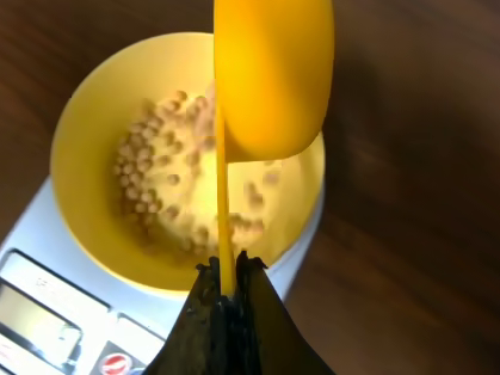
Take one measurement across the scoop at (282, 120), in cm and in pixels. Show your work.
Real size ≈ 3.0 cm
Edges: (216, 120), (322, 120)
Size in pixels = 322 - 216 = 106 px
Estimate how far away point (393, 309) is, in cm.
22.7
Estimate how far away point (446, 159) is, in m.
0.257
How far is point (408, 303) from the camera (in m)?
0.228
